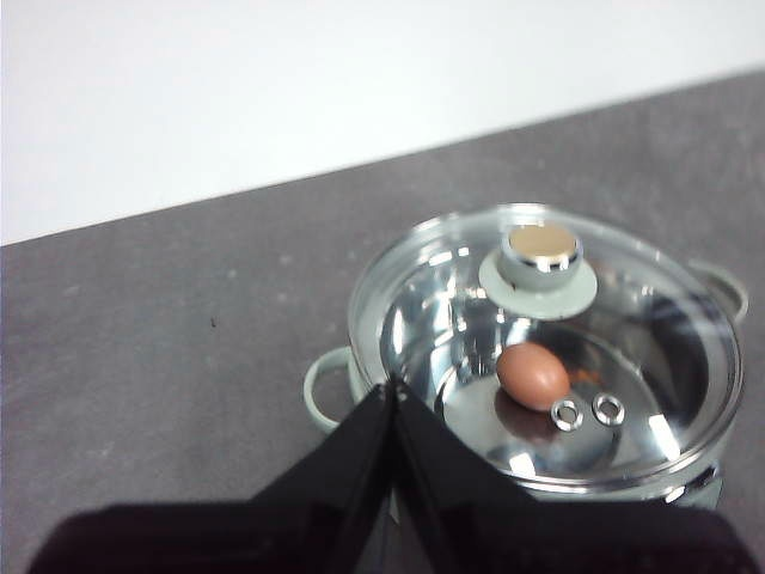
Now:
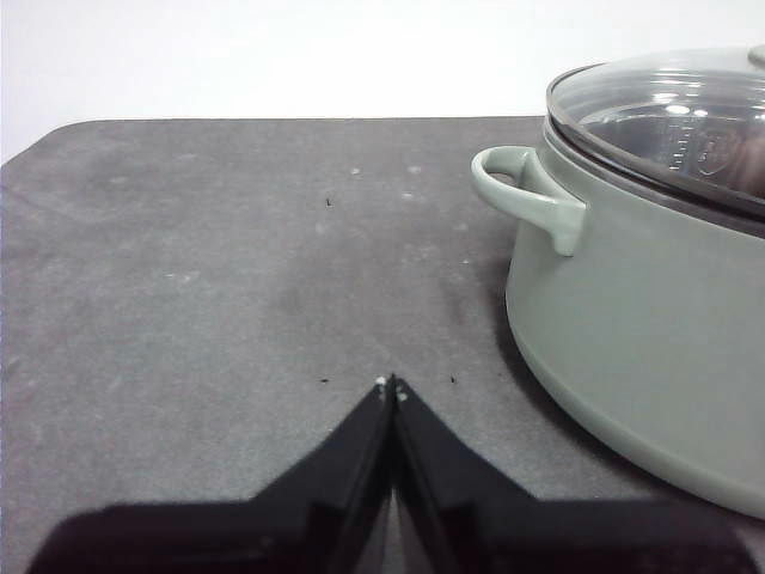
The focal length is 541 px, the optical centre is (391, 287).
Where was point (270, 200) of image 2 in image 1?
[160, 332]
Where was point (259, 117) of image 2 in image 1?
[131, 215]
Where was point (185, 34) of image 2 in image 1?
[36, 160]
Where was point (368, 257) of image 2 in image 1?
[256, 386]
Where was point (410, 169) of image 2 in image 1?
[282, 260]
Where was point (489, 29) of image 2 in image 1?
[327, 94]
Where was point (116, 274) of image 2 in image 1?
[42, 463]
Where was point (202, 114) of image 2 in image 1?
[74, 224]
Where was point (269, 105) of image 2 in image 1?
[137, 202]
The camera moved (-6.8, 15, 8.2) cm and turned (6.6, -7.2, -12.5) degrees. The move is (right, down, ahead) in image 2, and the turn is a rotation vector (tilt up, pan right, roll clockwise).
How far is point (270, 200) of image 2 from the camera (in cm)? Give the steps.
Match in image 1: (160, 332)
Lens distortion: small
Corrected for the turn = (160, 332) rotated by (-6.6, 7.2, 12.5) degrees = (224, 349)
Disparity in y = 349 - 200 = 149 px
Pixels from centre = 349 - 287 = 62 px
Depth = (focal length · move down - pixels from centre · move ahead) / disparity = (541 · 15 - 62 · 8.2) / 149 = (8115 - 508.4) / 149 = 7606.6 / 149 = 51.1 cm
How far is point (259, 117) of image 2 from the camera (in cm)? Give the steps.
Match in image 1: (131, 215)
Lens distortion: small
Corrected for the turn = (131, 215) rotated by (-6.6, 7.2, 12.5) degrees = (226, 235)
Disparity in y = 235 - 117 = 118 px
Pixels from centre = 235 - 287 = -52 px
Depth = (focal length · move down - pixels from centre · move ahead) / disparity = (541 · 15 - (-52) · 8.2) / 118 = (8115 - (-426.4)) / 118 = 8541.4 / 118 = 72.4 cm
